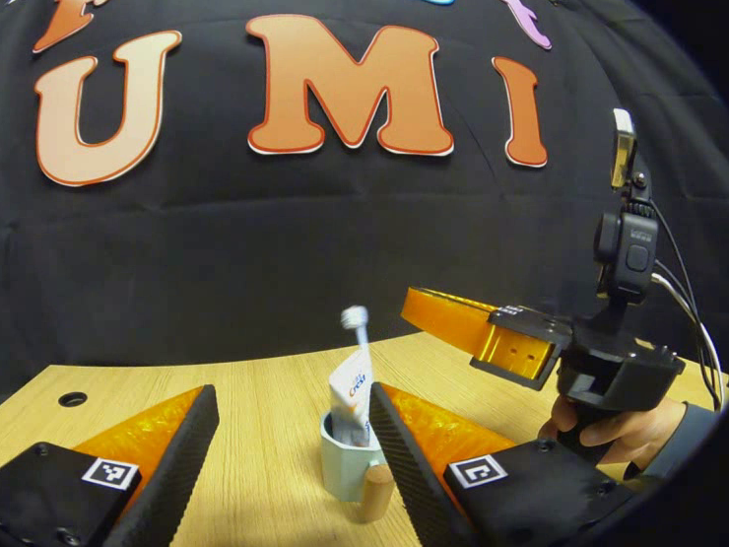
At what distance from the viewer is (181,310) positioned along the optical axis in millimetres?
482

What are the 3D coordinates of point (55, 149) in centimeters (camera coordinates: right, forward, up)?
(-51.8, 30.4, 25.2)

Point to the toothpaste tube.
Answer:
(353, 389)

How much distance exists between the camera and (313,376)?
52.0cm

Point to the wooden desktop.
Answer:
(254, 533)

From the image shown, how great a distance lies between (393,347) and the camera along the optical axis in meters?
0.62

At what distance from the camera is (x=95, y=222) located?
1.240 feet

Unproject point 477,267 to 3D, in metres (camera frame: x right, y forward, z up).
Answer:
(0.245, 0.652, 0.013)

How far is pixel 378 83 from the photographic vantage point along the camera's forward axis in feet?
1.58

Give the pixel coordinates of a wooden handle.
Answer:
(375,493)

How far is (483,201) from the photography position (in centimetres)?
62.4

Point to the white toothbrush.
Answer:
[356,319]

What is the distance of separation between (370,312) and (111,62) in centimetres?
75.4

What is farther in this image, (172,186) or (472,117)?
(472,117)

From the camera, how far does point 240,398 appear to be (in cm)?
43.5

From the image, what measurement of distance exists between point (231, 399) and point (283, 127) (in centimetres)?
50.7

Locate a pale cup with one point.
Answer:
(341,472)

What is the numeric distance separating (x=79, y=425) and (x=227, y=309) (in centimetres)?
35.1

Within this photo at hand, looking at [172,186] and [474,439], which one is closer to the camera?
[474,439]

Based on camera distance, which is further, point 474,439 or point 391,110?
point 391,110

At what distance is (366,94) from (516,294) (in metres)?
0.60

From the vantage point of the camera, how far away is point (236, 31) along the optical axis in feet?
1.21
